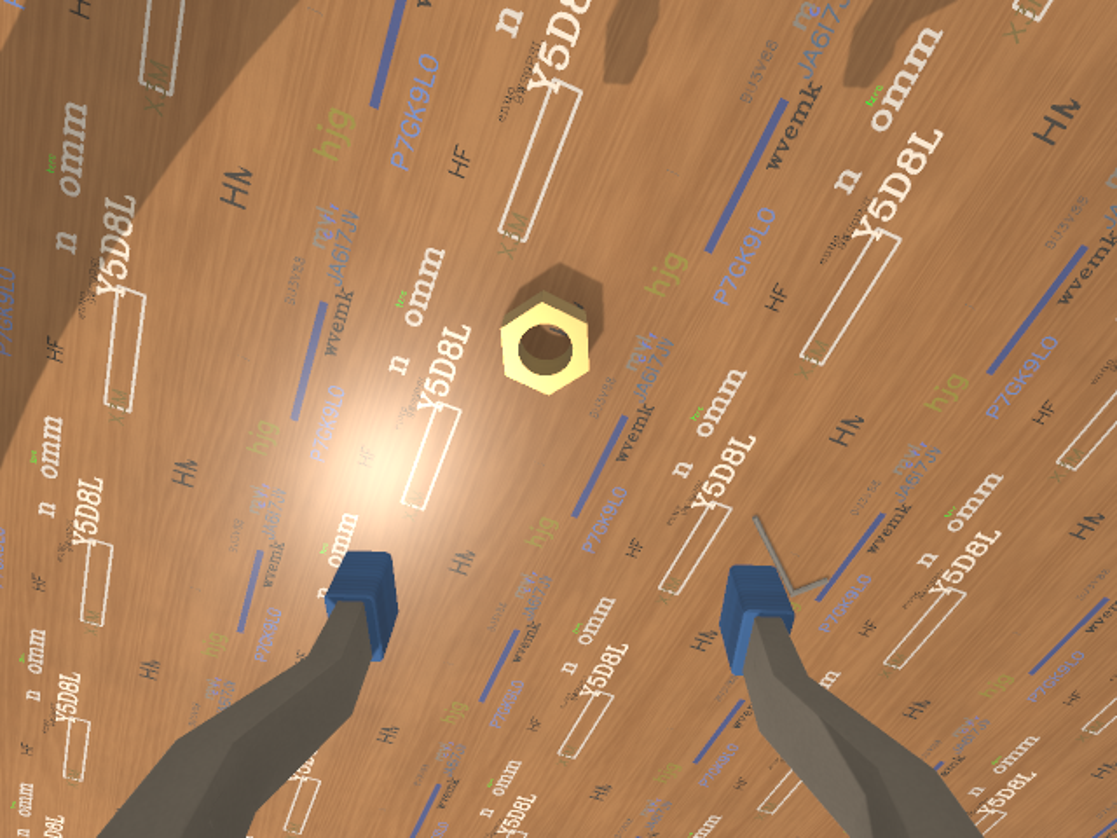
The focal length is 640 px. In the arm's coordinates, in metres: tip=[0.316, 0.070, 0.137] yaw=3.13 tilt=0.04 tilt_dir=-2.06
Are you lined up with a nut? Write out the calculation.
Nut: at (536, 367)
Spot straight below the gripper: (560, 341)
Error right in the picture ≈ -0.011 m
Error up in the picture ≈ -0.008 m
Picture right, in the arm's axes = (cos(yaw), sin(yaw)) = (cos(3.13), sin(3.13)) = (-1.000, 0.012)
Picture up, in the arm's axes = (-sin(yaw), cos(yaw)) = (-0.012, -1.000)
Move = error right · picture right + error up · picture up = -0.011 · (-1.000, 0.012) + (-0.008) · (-0.012, -1.000) = (0.011, 0.008) m
Target = tip + move = (0.316, 0.070) + (0.011, 0.008) = (0.327, 0.078) m
Distance to move = √(0.011² + 0.008²) = 0.014 m
Lined up (within 0.02 m)? 0.014 < 0.02, so yes
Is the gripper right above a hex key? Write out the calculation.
Hex key: at (777, 563)
Spot straight below the gripper: (560, 341)
Error right in the picture ≈ 0.126 m
Error up in the picture ≈ -0.127 m
Picture right, in the arm's axes = (cos(yaw), sin(yaw)) = (cos(3.13), sin(3.13)) = (-1.000, 0.012)
Picture up, in the arm's axes = (-sin(yaw), cos(yaw)) = (-0.012, -1.000)
Move = error right · picture right + error up · picture up = 0.126 · (-1.000, 0.012) + (-0.127) · (-0.012, -1.000) = (-0.124, 0.129) m
Target = tip + move = (0.316, 0.070) + (-0.124, 0.129) = (0.192, 0.199) m
Distance to move = √((-0.124)² + 0.129²) = 0.179 m
Lined up (within 0.02 m)? 0.179 ≥ 0.02, so no
